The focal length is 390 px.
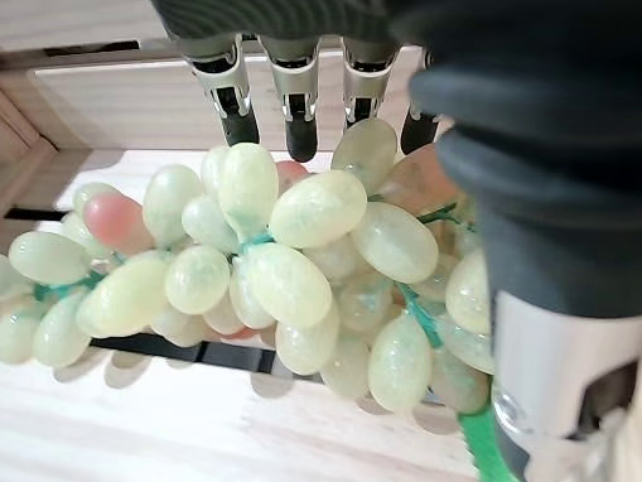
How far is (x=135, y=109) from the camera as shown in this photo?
289 mm

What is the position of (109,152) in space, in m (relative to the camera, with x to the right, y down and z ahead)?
(-0.165, -0.069, 0.313)

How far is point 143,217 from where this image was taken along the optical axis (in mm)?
170

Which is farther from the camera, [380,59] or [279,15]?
[380,59]

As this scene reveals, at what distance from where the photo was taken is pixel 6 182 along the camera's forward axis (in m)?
0.286

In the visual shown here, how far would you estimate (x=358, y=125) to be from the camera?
0.456 ft

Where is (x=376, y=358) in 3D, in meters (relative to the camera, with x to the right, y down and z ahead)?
(0.020, 0.043, 0.143)

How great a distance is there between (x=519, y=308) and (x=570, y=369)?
0.013 m

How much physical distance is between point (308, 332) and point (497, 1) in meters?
0.117

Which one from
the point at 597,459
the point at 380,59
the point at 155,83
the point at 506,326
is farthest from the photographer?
the point at 155,83

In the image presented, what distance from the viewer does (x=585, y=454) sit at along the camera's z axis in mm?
77

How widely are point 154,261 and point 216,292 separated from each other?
2.8 centimetres

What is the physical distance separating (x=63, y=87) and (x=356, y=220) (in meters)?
0.266

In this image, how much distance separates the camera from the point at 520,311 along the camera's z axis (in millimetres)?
66

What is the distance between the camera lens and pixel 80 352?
0.184m

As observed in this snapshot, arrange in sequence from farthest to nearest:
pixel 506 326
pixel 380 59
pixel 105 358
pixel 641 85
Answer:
1. pixel 105 358
2. pixel 380 59
3. pixel 506 326
4. pixel 641 85

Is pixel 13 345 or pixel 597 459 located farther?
pixel 13 345

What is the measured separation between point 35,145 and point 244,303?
0.264 meters

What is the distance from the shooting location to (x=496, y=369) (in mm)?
77

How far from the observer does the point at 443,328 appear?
136 millimetres

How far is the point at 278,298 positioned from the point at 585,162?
10.3 centimetres

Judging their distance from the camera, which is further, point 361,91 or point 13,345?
point 13,345

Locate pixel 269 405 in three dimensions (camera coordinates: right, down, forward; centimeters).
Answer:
(-2.1, 6.6, 15.7)
